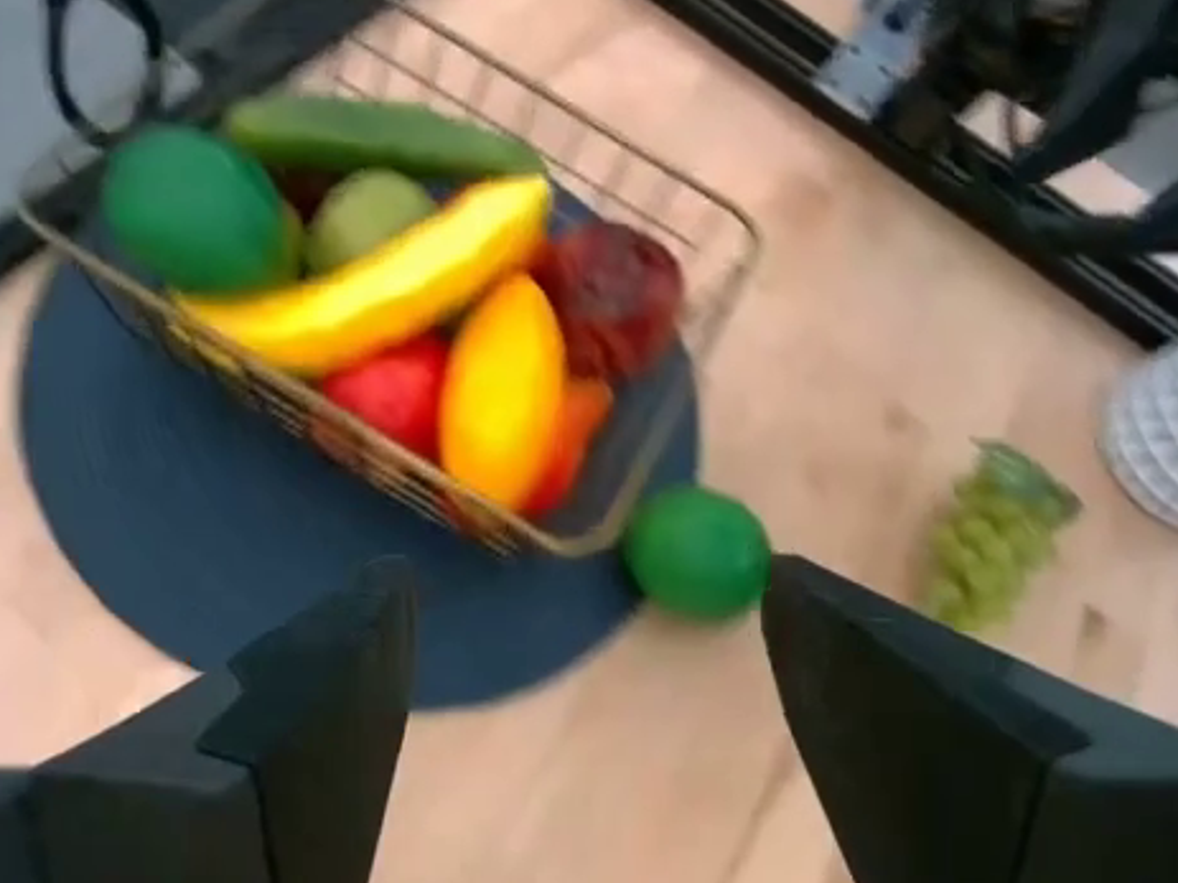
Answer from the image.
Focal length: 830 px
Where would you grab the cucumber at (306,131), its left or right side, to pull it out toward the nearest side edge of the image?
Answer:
left
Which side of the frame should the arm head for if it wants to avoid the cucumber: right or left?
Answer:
right
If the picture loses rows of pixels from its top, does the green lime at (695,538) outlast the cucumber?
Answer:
yes
